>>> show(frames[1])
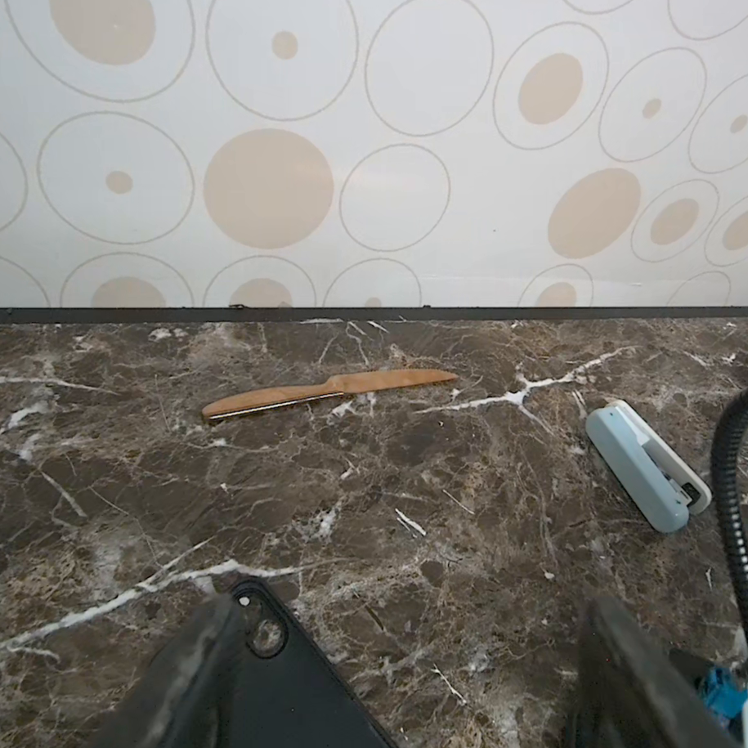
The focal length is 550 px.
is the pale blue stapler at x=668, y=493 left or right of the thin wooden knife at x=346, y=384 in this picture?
Right.

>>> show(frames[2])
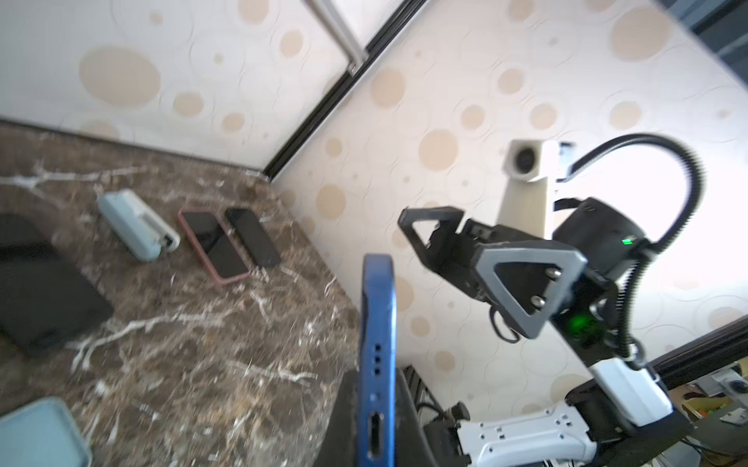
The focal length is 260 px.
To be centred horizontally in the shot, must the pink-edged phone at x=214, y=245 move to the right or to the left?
Right.

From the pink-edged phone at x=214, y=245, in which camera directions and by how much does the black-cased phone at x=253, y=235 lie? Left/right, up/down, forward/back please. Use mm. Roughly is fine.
29 mm right; 16 mm up; 95 mm forward.

